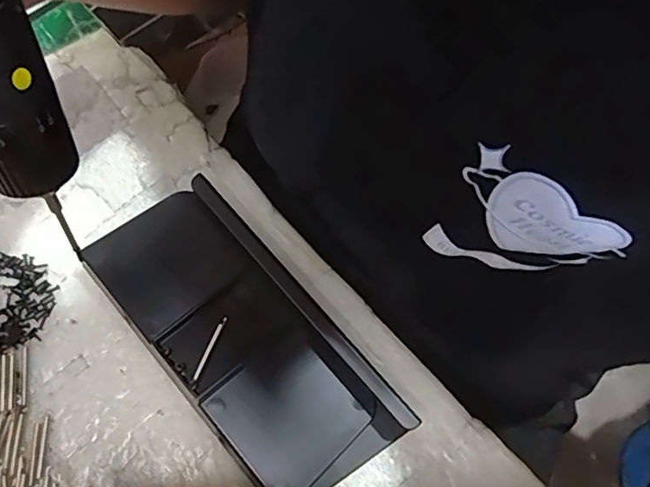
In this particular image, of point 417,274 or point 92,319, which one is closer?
point 92,319

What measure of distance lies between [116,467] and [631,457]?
112.0 cm

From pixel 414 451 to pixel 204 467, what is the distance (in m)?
0.11

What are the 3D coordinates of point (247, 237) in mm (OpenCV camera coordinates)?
(-43, -2, 286)

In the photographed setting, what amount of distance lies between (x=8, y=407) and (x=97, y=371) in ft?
0.15

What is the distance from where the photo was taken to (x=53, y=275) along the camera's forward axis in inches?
11.20

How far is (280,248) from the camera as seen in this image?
0.31 m

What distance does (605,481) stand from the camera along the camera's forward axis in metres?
1.05

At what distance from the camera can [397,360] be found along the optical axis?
289mm

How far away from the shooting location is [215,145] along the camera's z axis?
32.9 cm

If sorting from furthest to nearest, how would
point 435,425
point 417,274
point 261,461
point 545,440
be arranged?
1. point 545,440
2. point 417,274
3. point 435,425
4. point 261,461

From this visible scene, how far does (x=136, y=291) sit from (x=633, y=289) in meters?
0.22

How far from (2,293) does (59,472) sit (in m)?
0.10

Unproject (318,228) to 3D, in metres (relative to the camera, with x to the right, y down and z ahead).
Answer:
(-0.006, -0.007, 0.329)

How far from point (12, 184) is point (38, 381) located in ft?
0.44

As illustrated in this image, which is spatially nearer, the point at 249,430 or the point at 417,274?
the point at 249,430

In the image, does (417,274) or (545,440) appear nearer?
(417,274)

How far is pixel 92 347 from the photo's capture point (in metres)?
0.27

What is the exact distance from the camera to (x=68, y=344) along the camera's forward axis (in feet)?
0.89

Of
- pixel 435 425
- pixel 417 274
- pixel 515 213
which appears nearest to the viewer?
pixel 515 213

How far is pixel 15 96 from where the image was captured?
158mm

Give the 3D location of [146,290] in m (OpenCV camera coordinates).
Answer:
(-0.097, 0.026, 0.279)

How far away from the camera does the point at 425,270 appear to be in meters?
0.30
